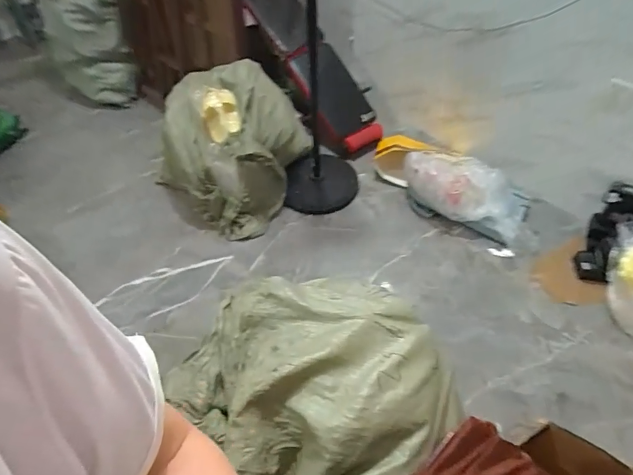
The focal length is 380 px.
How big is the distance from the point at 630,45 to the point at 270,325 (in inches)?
55.97

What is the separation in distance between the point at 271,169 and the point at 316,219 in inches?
12.05

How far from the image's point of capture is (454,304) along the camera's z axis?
4.896 feet

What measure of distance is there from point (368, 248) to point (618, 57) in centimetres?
108.9

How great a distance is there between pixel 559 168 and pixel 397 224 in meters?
0.728

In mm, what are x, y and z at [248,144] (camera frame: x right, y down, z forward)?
(-294, -399, 1648)

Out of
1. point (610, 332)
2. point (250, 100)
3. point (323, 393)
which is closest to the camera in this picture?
point (323, 393)

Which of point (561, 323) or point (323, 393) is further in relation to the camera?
point (561, 323)

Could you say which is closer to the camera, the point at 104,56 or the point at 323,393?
the point at 323,393

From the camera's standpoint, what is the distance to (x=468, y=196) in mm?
1574

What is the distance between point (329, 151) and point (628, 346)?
1.514m

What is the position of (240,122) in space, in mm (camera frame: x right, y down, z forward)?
(-341, -515, 1713)

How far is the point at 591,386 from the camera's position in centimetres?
125.3

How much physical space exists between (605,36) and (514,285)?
0.928 metres

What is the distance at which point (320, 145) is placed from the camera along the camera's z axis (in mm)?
2073

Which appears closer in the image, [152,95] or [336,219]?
[336,219]

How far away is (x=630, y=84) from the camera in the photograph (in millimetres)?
1270

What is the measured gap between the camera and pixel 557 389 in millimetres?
1252

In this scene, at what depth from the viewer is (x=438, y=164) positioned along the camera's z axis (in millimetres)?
1673

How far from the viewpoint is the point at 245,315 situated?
910 mm

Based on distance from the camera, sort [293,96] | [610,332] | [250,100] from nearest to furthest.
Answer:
[610,332] → [250,100] → [293,96]

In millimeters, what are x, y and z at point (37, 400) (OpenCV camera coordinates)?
(-115, 67, 158)

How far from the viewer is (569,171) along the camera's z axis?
1.630 meters
